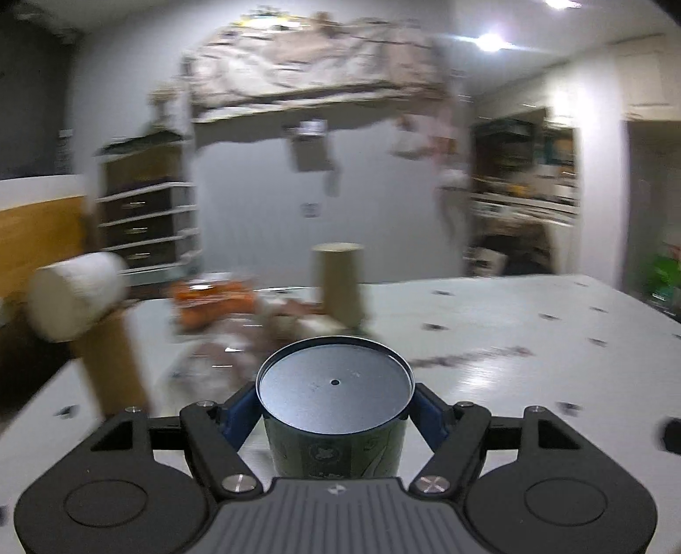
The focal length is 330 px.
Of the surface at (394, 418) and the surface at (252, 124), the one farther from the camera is the surface at (252, 124).
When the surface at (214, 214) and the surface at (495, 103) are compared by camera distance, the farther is the surface at (495, 103).
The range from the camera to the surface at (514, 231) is 127.8 centimetres.
